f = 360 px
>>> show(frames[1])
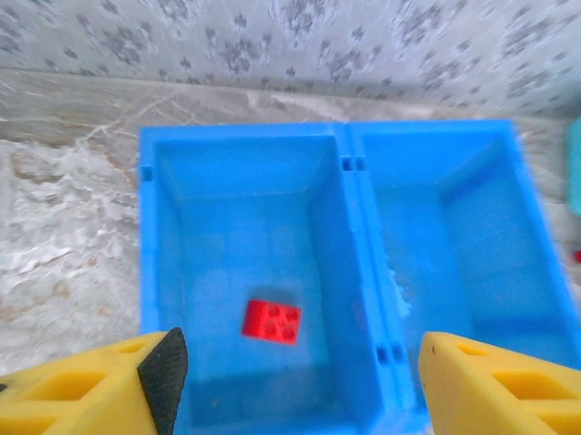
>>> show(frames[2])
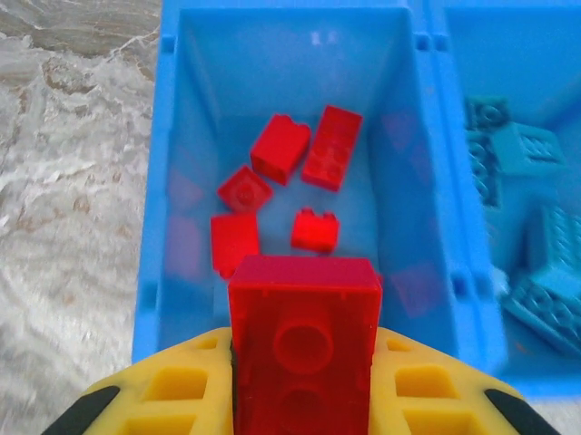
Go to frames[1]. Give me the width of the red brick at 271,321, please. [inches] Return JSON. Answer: {"result_in": 1.3}
